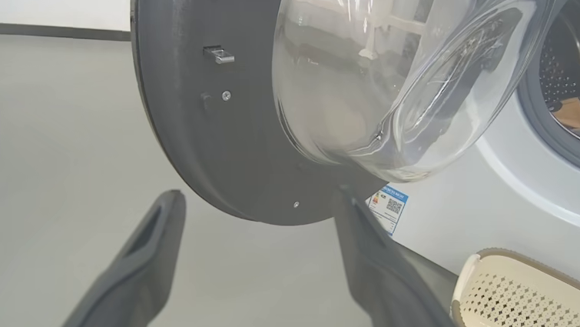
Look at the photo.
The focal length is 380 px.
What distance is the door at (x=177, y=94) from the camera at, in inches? 9.5 inches.
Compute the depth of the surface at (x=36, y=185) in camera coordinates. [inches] 29.9 inches.
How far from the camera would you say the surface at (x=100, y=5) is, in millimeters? 1320 millimeters.
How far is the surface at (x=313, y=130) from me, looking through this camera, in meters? 0.317 meters.
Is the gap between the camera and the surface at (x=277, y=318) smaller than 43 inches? Yes.
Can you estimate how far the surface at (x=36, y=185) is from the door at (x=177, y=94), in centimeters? 69.8 centimeters.
